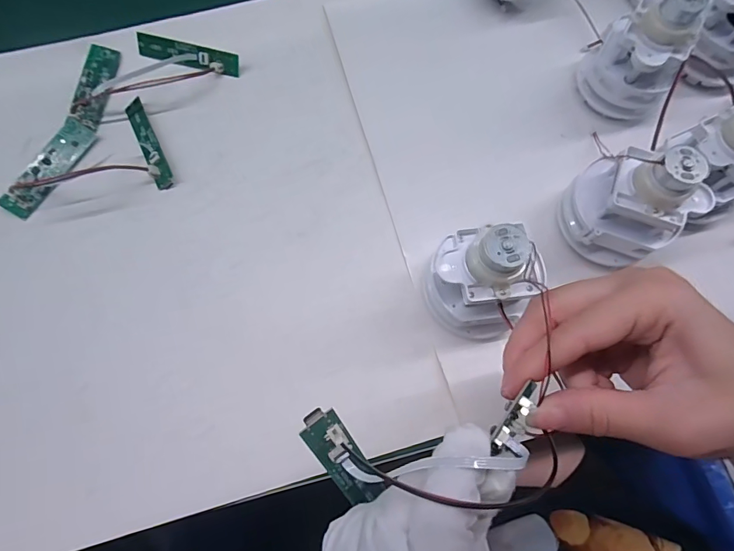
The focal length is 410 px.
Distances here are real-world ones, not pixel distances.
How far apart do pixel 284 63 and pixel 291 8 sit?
5.3 cm

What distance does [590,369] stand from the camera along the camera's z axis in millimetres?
187

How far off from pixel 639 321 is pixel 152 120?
1.147ft

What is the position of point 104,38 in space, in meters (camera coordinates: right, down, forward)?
(-0.223, -0.201, 0.352)

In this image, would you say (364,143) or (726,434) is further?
(364,143)

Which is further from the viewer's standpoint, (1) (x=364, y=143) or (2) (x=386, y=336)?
(1) (x=364, y=143)

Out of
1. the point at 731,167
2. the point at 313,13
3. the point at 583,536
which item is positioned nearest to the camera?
the point at 731,167

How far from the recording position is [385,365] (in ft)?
0.919

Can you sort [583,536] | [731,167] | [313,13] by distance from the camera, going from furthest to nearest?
[313,13] → [583,536] → [731,167]

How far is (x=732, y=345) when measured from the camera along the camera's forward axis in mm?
148

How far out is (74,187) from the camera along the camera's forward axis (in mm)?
317

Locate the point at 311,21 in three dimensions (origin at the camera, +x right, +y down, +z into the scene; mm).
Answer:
(-48, -218, 354)

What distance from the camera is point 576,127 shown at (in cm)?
33.1

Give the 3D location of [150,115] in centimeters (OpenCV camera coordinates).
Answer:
(-17.2, -12.7, 32.8)

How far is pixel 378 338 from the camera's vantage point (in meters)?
0.287

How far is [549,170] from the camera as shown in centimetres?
32.3

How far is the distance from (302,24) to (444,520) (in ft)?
1.236

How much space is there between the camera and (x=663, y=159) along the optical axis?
22.8cm

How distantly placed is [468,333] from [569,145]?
179 mm

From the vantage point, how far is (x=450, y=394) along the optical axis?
0.265 metres

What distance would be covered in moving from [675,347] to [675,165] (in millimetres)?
125

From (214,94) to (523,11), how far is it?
0.909 feet

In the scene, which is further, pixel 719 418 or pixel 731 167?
pixel 731 167
